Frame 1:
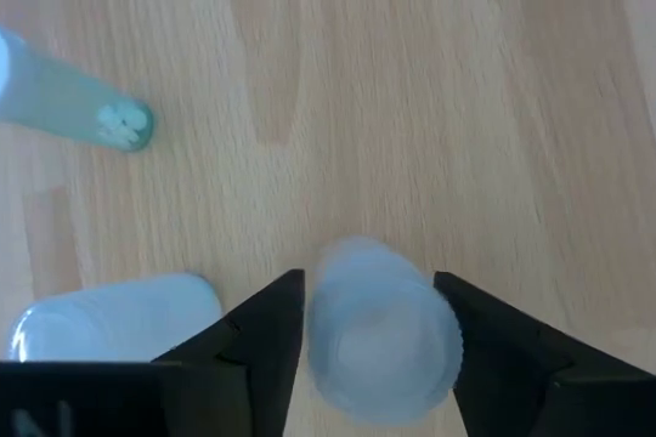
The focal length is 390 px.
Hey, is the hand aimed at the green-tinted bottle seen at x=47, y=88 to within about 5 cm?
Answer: nope
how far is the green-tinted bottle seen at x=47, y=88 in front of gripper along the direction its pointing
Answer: Something like 2.6 cm.
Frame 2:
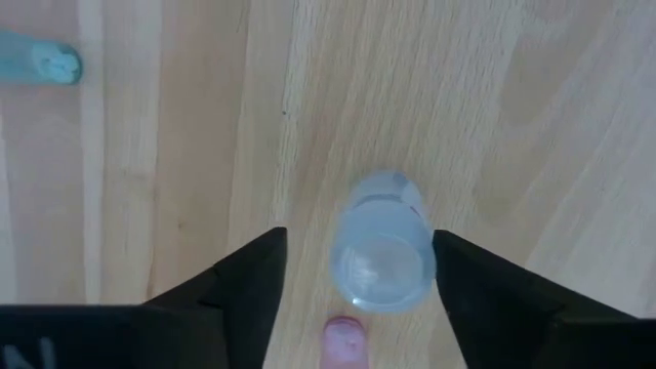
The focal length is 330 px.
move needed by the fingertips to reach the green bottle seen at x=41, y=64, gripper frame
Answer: That's 16.3 cm left, 5.8 cm up and 8.7 cm forward.
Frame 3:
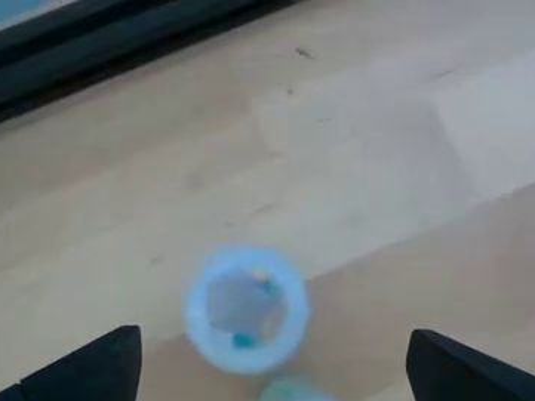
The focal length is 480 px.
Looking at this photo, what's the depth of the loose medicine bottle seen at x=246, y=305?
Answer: I'd say 11.7 cm.
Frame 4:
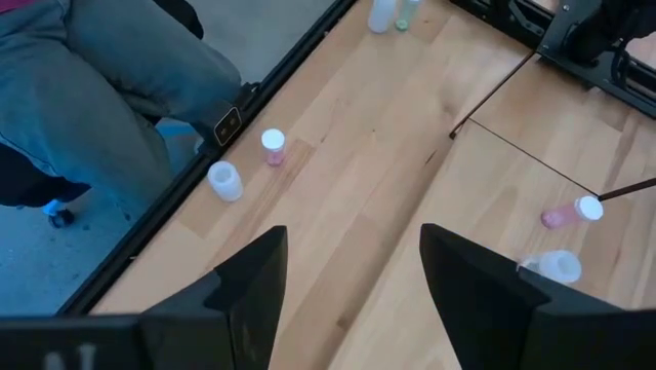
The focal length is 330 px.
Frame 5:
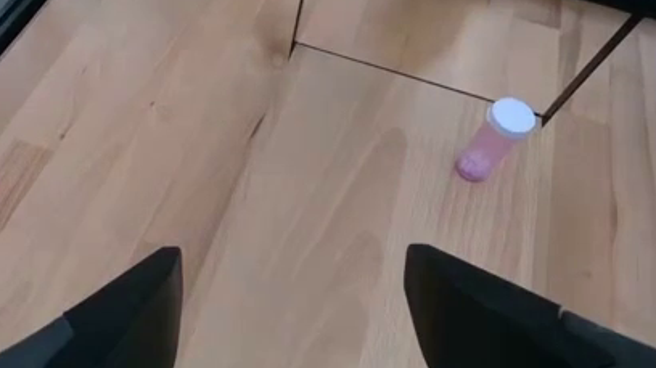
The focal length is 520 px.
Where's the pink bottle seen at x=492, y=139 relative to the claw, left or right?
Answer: I'd say right.
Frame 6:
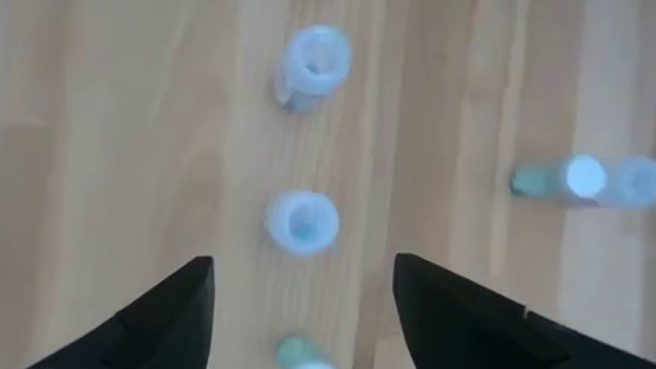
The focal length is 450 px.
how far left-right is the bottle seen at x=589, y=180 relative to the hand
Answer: About 19.6 cm right, I think.
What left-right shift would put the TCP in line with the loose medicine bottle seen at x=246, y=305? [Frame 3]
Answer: Should be 0.7 cm left.
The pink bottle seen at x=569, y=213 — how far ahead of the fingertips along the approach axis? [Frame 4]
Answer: Approx. 23.8 cm.
